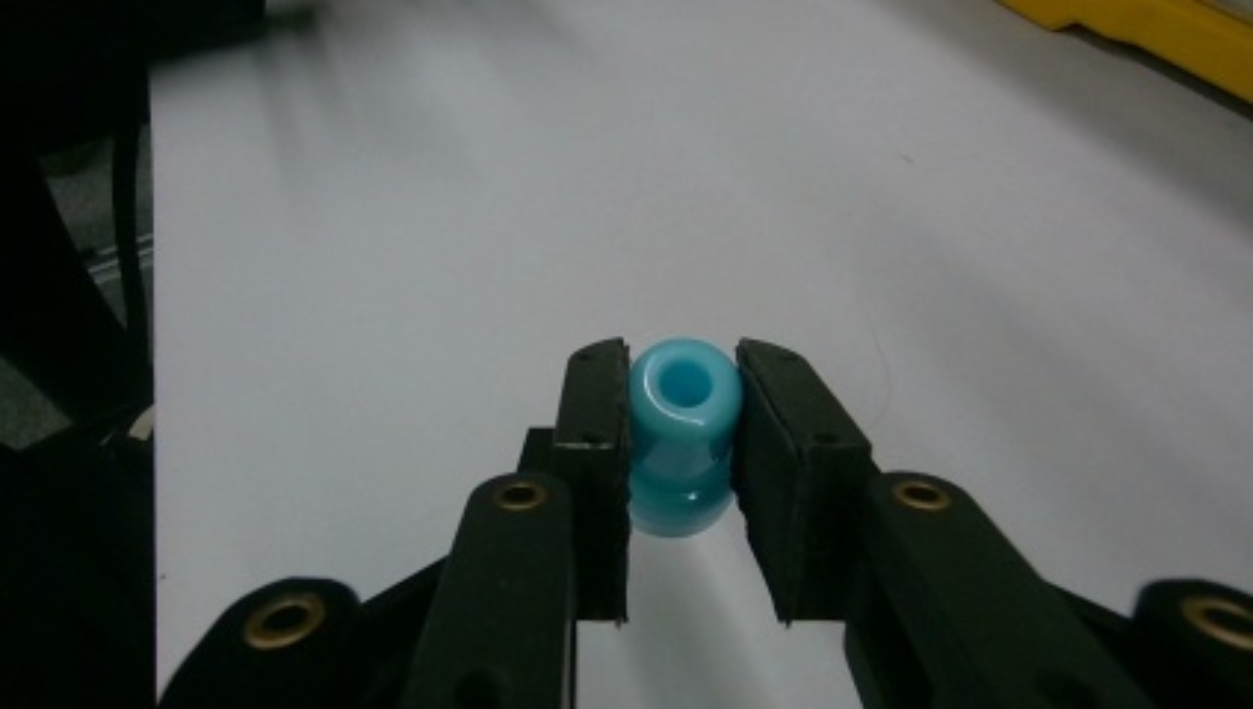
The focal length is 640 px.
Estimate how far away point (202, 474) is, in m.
0.18
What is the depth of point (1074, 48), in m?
0.26
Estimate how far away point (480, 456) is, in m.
0.17
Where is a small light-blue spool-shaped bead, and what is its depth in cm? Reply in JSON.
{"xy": [681, 429], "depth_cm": 9.2}
